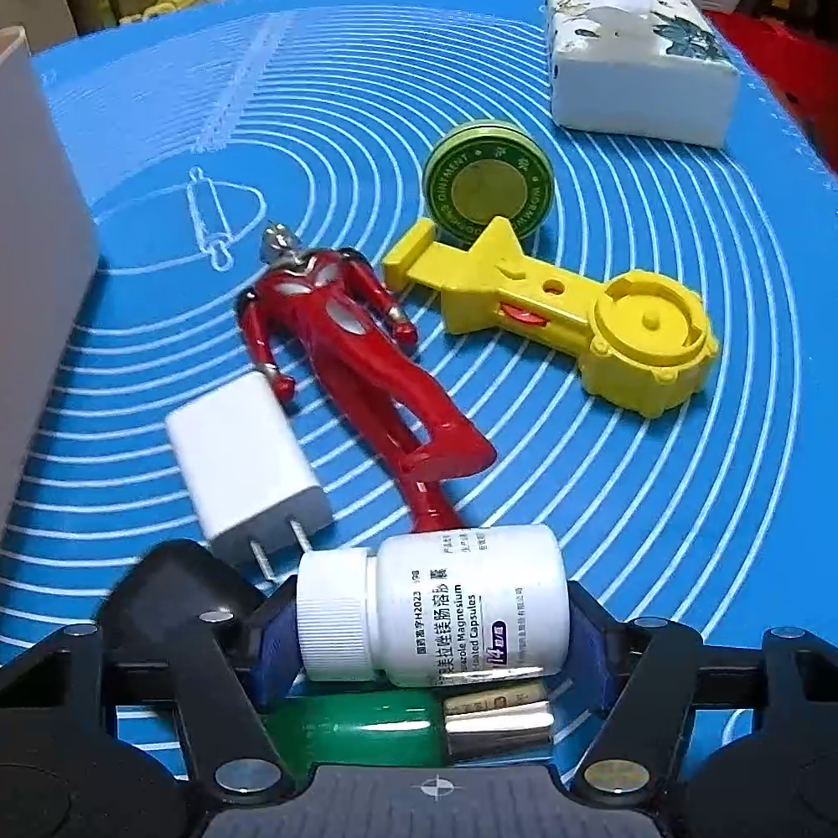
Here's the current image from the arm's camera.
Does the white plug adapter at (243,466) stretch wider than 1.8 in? no
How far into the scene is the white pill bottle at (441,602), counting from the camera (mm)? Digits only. 119
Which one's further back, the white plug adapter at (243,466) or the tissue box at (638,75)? tissue box
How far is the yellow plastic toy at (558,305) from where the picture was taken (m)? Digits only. 0.192
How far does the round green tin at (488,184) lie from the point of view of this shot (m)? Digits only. 0.210
